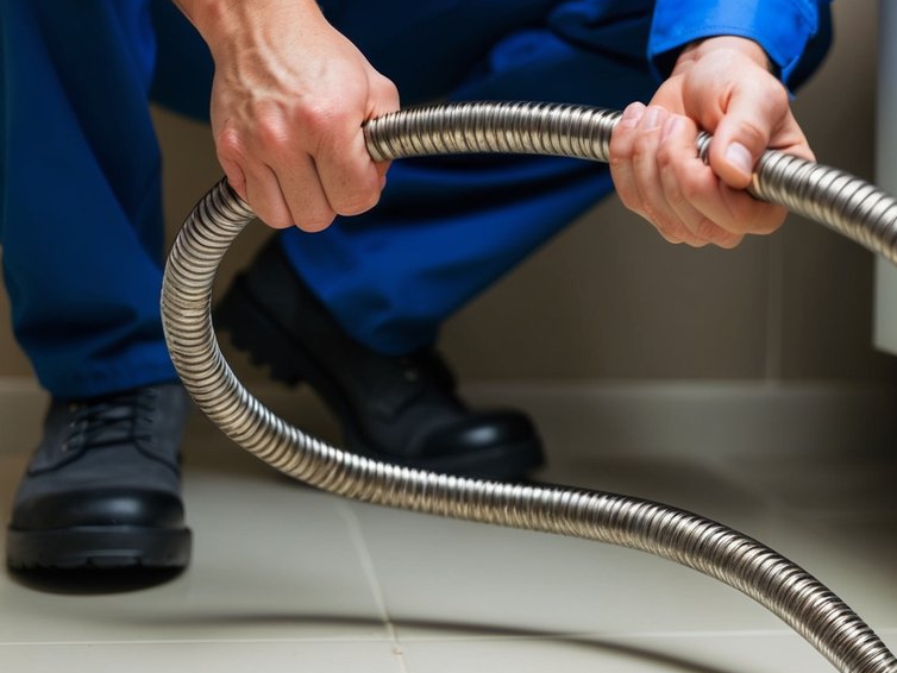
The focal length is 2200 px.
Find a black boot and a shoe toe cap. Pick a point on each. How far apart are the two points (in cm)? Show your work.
Black boot: pixel (369, 382), depth ≈ 164.4 cm
Shoe toe cap: pixel (100, 510), depth ≈ 129.2 cm
Difference in the image plane ≈ 12.7 cm
Depth difference = 164.4 − 129.2 = 35.2 cm
Distance = √(difference in the image plane² + depth difference²) = √(12.7² + 35.2²) = 37.4 cm
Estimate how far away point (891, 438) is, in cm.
194.2
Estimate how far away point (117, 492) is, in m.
1.301
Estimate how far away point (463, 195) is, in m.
1.612
